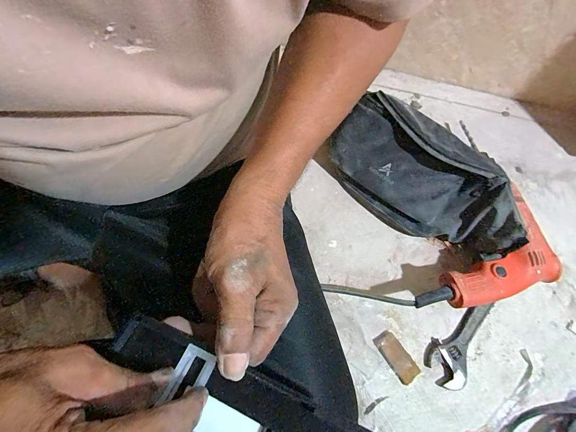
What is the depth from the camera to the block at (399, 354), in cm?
40.3
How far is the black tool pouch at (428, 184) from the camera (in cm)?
45.3
